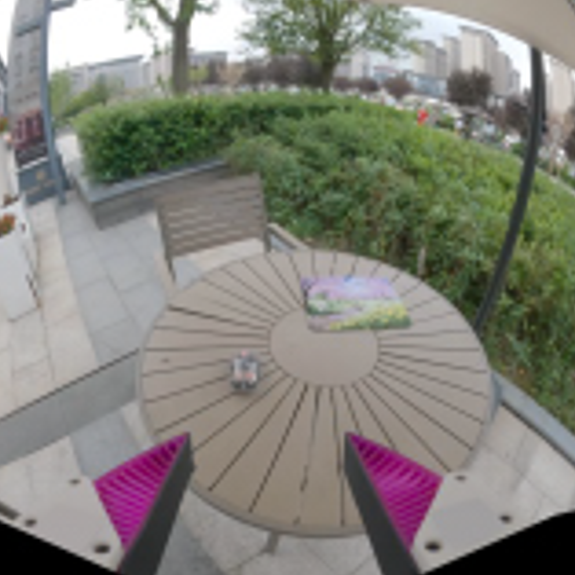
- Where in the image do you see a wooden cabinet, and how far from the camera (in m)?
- no wooden cabinet in view
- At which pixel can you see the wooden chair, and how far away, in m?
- (x=214, y=217), 1.4 m
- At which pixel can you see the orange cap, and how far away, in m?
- not in the image
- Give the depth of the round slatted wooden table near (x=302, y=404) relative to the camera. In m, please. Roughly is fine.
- 0.6 m
